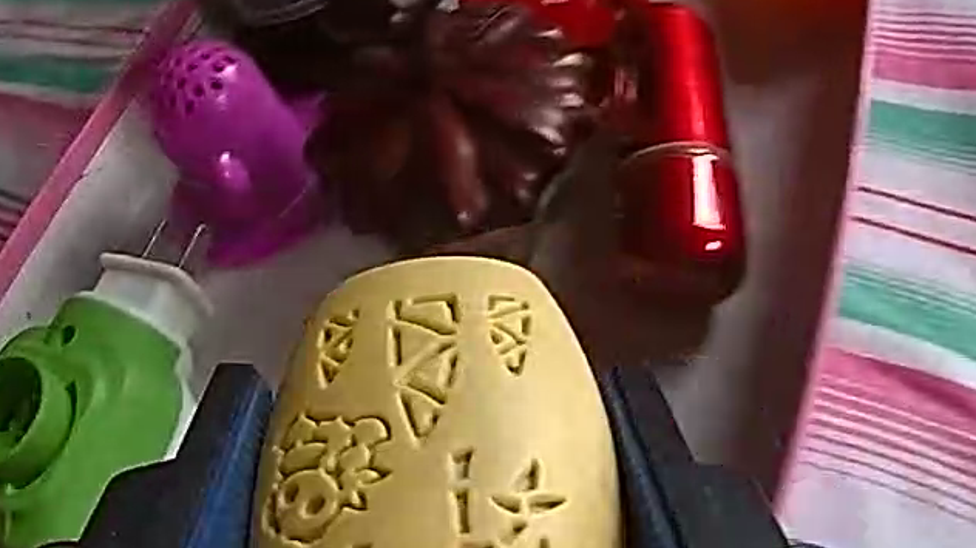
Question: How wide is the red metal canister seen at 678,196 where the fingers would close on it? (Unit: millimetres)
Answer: 20 mm

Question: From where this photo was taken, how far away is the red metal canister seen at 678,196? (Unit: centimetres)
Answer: 17.3 cm

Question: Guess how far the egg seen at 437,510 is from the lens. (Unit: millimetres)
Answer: 91 mm

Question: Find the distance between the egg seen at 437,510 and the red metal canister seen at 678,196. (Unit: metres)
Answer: 0.097 m

